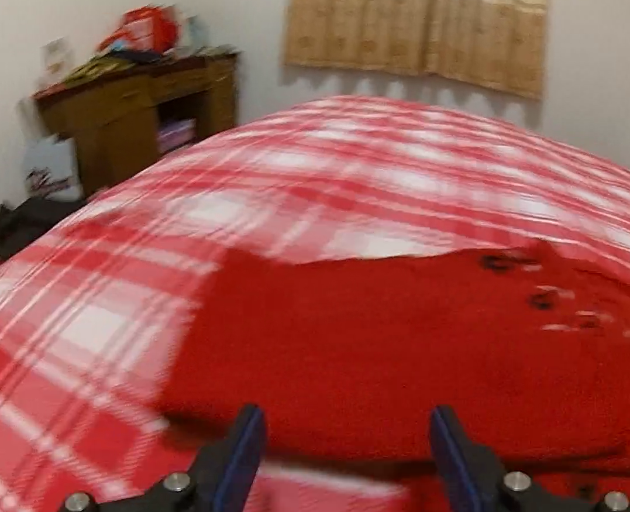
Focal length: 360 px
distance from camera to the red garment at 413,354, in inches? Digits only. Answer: 7
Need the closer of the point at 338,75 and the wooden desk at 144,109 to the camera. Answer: wooden desk at 144,109
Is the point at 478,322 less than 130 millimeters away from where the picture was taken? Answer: nope
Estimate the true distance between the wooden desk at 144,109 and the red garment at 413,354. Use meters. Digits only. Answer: 1.66
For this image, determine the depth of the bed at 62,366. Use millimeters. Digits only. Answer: 177
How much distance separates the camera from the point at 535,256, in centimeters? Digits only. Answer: 29
